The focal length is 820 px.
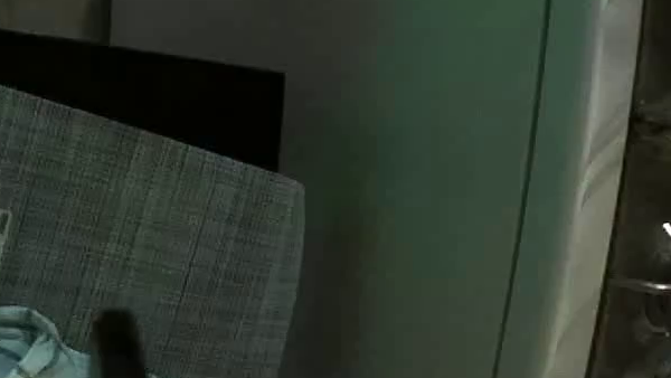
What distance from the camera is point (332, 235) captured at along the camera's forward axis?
551 mm

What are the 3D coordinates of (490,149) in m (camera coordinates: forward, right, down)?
(0.551, 0.103, -0.026)

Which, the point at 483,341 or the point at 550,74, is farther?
the point at 483,341

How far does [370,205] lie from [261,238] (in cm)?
29.7

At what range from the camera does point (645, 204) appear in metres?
0.560

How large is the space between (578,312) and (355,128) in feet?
0.640

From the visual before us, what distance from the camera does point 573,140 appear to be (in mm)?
512

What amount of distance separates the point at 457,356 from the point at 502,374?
1.27 inches

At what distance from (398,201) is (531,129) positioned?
3.88 inches

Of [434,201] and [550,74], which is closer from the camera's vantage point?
[550,74]

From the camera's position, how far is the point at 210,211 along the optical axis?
0.247 meters

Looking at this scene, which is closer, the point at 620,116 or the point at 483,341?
the point at 620,116

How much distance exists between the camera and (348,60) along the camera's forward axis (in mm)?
540

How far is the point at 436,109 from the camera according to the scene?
550 millimetres

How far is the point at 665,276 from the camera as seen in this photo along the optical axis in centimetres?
58.2

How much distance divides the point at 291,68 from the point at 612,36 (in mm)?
196

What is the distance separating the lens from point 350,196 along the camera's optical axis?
0.548 metres

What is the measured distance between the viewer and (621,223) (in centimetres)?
55.5

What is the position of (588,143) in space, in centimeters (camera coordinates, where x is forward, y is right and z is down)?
(51.0, 15.5, -2.7)

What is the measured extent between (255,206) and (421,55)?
306 millimetres

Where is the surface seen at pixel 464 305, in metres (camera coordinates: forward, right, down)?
(0.568, 0.089, 0.081)
